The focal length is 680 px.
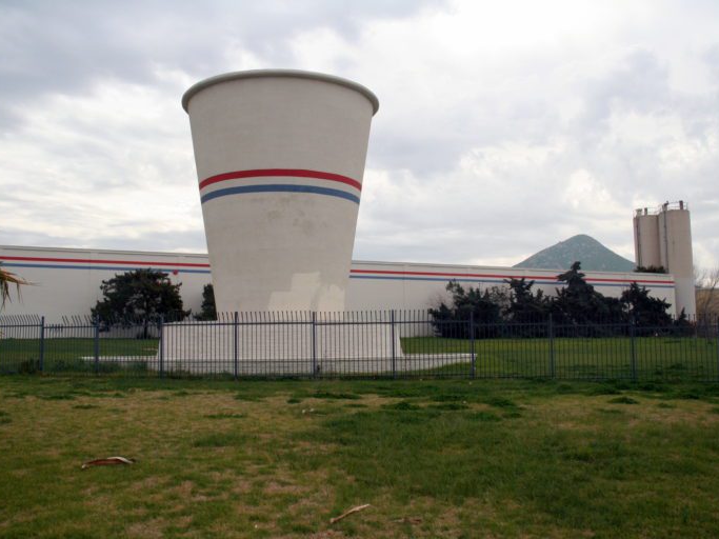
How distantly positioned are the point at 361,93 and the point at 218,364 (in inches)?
353

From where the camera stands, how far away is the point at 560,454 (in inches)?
319

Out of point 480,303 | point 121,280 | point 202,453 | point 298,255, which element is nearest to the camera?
point 202,453

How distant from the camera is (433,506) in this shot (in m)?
6.28

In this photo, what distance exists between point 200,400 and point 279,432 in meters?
3.99

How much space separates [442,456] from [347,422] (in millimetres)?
2518

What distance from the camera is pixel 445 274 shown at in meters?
43.7

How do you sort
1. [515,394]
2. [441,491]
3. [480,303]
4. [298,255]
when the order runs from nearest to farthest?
[441,491] < [515,394] < [298,255] < [480,303]

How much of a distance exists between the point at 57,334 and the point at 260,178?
18.4 metres

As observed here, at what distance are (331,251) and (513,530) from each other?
14.0 meters

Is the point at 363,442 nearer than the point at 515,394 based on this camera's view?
Yes

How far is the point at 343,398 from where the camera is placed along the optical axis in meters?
13.4

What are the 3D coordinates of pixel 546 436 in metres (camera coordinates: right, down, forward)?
(2.48, 2.21, 9.06)

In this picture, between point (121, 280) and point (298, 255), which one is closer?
point (298, 255)

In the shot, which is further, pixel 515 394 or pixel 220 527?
pixel 515 394

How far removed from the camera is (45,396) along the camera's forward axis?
13.9 m

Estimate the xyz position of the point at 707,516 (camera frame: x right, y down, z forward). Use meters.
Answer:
(3.01, 2.13, 5.93)

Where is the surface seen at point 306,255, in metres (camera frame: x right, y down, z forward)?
(-1.46, -0.40, 18.77)

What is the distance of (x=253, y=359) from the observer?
18015 millimetres

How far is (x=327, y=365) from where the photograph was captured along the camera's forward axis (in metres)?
18.0

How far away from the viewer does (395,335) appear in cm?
1894

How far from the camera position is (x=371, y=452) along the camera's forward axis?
8365 mm

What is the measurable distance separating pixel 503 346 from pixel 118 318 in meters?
18.4
